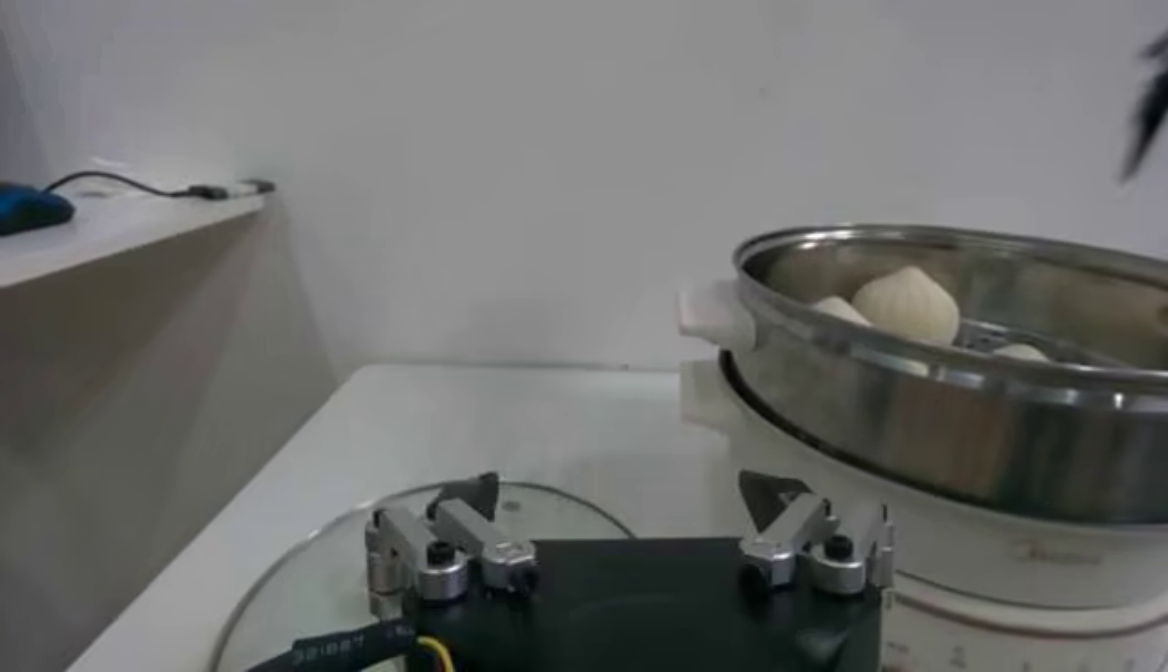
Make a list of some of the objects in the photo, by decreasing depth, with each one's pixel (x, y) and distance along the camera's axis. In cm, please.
1. black USB cable: [249, 187]; 66.4 cm
2. blue computer mouse: [22, 209]; 46.7 cm
3. white steamed bun: [907, 302]; 43.6 cm
4. white steamed bun: [1017, 351]; 41.9 cm
5. glass lid: [318, 587]; 41.1 cm
6. white steamed bun: [838, 305]; 38.4 cm
7. white electric cooker: [977, 590]; 29.4 cm
8. metal steamer basket: [1050, 400]; 24.6 cm

